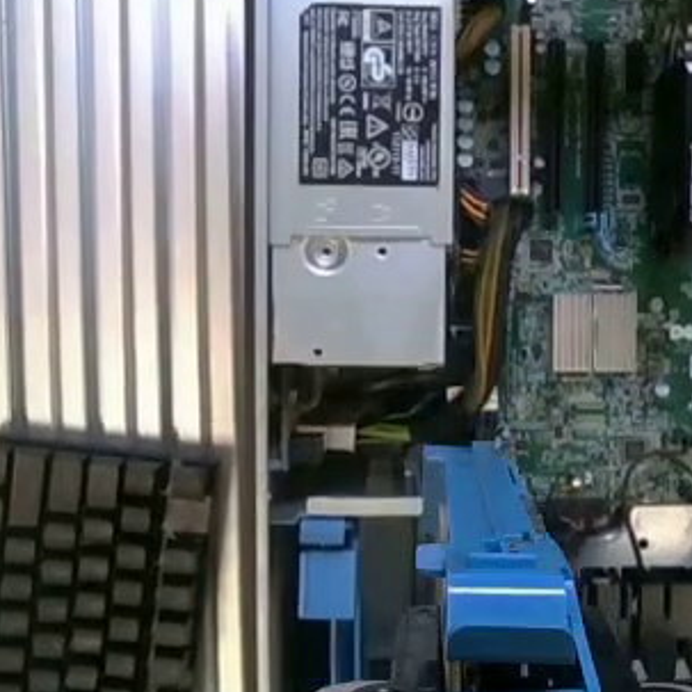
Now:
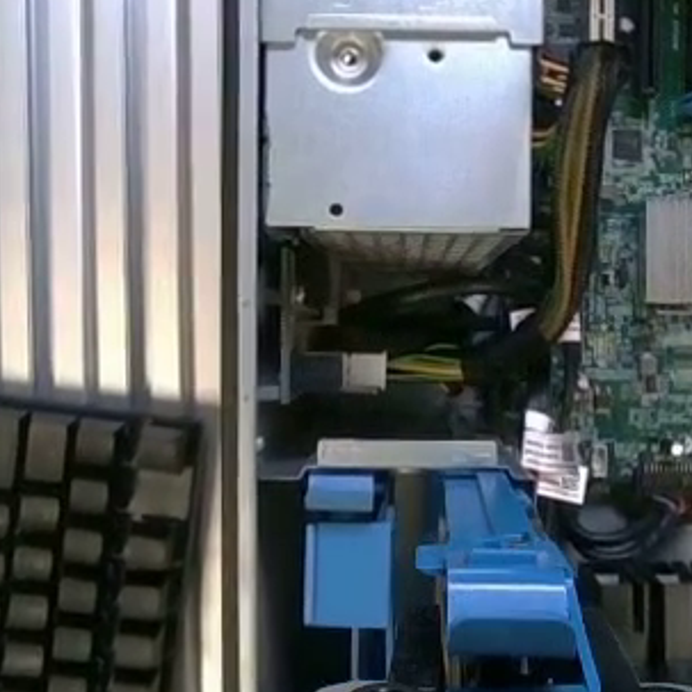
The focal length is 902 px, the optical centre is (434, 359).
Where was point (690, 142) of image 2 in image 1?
[590, 248]
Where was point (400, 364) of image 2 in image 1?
[366, 431]
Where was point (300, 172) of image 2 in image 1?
[293, 327]
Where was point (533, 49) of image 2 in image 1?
[446, 245]
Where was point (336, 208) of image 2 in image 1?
[318, 352]
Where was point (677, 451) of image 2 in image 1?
[577, 482]
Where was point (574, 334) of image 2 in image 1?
[493, 404]
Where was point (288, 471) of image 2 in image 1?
[287, 517]
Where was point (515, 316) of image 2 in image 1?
[450, 391]
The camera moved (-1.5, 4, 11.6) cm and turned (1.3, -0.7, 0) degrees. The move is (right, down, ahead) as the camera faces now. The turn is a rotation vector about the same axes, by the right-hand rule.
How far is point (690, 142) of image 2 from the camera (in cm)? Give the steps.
Same point in image 1: (590, 248)
Lens distortion: small
With the camera's turn undone = (590, 248) rotated by (-1.3, 0.7, 0) degrees = (601, 269)
Shift in y = 269 - 142 = 127 px
Pixels from centre = 269 - 359 = -90 px
Depth = (focal length × move down - pixels from centre × move ahead) / shift = (902 × 4 - (-90) × 11.6) / 127 = (3608 - (-1044)) / 127 = 4652 / 127 = 36.6 cm
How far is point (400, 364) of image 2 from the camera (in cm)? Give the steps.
Same point in image 1: (366, 431)
Lens distortion: small
With the camera's turn undone = (366, 431) rotated by (-1.3, 0.7, 0) degrees = (377, 452)
Shift in y = 452 - 364 = 88 px
Pixels from centre = 452 - 359 = 93 px
Depth = (focal length × move down - pixels from centre × move ahead) / shift = (902 × 4 - 93 × 11.6) / 88 = (3608 - 1078.8) / 88 = 2529.2 / 88 = 28.7 cm
